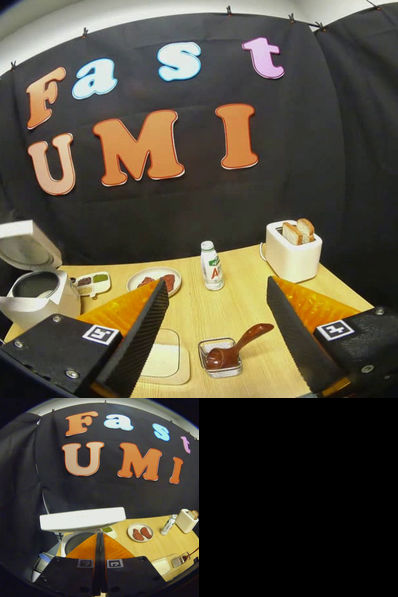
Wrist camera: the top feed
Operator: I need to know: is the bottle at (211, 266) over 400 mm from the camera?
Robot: Yes
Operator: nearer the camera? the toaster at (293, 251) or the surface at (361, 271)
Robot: The toaster at (293, 251)
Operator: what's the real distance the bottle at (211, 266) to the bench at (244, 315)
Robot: 190 mm
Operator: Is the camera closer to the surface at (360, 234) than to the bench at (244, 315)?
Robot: No
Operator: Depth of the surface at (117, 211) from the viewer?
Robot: 874 mm
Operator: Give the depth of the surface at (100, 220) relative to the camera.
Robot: 886 mm
